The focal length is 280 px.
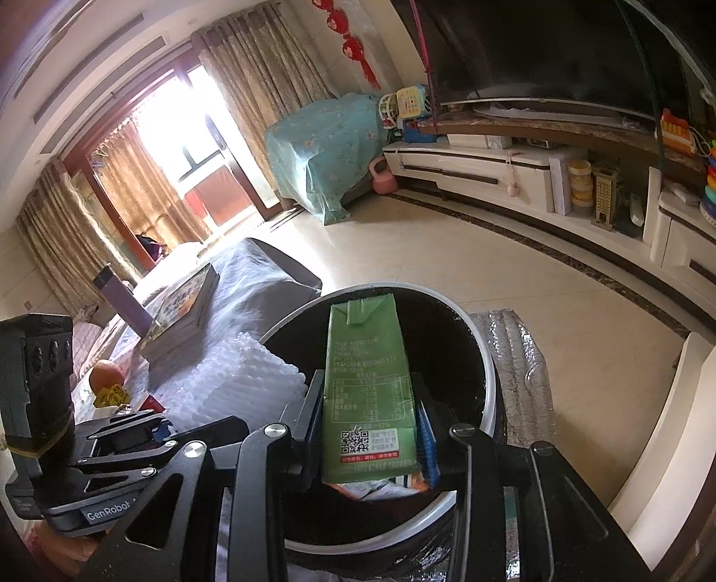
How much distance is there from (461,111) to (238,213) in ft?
9.48

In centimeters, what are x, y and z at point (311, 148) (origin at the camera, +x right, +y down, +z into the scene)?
(-30.1, -91.8, 139.3)

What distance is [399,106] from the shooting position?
3.731 ft

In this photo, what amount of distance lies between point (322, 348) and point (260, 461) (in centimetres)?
16.2

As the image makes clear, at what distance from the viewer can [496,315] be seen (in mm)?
457

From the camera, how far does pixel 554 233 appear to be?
75.3 cm

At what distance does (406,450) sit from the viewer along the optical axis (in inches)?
3.39

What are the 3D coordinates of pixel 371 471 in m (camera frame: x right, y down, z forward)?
(0.003, 0.056, 0.082)

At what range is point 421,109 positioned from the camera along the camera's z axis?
103.1cm

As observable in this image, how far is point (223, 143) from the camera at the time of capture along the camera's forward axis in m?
1.79

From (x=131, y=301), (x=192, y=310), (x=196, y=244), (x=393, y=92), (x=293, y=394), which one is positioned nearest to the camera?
(x=293, y=394)

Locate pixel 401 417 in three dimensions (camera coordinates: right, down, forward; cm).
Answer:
(1.4, 4.0, 9.5)

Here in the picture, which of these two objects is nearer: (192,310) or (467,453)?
(467,453)

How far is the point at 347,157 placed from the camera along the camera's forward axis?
1410mm

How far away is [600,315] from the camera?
51.9cm

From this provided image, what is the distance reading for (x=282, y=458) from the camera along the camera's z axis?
0.07m

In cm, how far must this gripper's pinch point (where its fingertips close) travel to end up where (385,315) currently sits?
3.4

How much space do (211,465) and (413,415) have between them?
0.07m

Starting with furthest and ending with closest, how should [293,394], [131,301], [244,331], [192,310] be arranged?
[131,301]
[192,310]
[244,331]
[293,394]

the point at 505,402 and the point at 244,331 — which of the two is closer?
the point at 244,331

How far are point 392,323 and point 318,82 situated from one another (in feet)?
8.26

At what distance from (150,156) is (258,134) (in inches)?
61.39

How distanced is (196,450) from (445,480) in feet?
0.25

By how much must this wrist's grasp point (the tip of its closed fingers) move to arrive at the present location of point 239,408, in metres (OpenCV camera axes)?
(-0.085, 0.033, 0.037)

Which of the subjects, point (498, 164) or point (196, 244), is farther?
point (196, 244)

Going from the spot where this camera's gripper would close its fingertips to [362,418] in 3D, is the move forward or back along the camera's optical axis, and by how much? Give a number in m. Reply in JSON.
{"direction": "back", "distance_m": 0.033}

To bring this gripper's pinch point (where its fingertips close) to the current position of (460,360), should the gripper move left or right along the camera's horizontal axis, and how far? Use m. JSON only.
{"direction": "right", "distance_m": 0.060}
